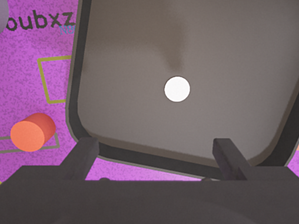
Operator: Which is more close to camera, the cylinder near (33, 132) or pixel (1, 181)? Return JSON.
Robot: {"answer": "cylinder near (33, 132)"}
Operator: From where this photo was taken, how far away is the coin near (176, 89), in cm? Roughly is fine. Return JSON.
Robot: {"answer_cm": 20}
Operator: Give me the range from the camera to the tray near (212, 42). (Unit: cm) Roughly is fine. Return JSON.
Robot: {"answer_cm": 19}
